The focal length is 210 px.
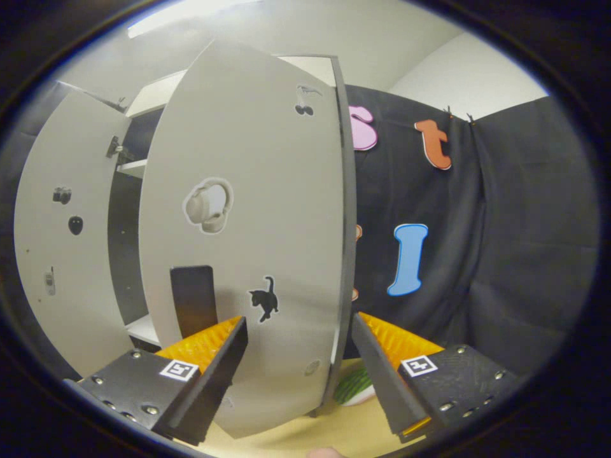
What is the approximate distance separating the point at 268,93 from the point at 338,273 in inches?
11.77

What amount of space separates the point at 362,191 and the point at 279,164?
50.4cm

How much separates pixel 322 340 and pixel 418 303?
63.3 centimetres

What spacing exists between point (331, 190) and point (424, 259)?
0.63 m

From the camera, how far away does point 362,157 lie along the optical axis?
66.9cm

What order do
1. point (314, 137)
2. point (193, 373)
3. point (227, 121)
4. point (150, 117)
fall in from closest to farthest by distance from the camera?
point (193, 373) < point (227, 121) < point (314, 137) < point (150, 117)

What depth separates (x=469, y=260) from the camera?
0.70m

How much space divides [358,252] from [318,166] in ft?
1.58

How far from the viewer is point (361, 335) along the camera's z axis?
118 millimetres

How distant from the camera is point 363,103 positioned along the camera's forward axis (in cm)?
67.5

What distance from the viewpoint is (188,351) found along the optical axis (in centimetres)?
8.0

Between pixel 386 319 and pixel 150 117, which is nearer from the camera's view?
pixel 150 117

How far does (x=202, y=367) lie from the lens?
6.7 cm

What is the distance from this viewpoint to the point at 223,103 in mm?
170

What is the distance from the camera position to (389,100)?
687mm

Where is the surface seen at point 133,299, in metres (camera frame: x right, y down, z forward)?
(-0.455, 0.212, 0.368)

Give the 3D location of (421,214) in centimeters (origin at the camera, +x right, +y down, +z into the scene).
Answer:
(44.4, -6.4, 68.9)

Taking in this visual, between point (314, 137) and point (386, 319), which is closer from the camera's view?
point (314, 137)

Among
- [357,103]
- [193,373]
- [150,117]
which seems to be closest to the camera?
[193,373]

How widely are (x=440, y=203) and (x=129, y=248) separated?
1059 millimetres

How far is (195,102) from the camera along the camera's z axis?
0.483 feet

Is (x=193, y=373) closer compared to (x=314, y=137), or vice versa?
(x=193, y=373)

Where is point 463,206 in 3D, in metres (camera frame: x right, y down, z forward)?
(0.692, -0.117, 0.696)
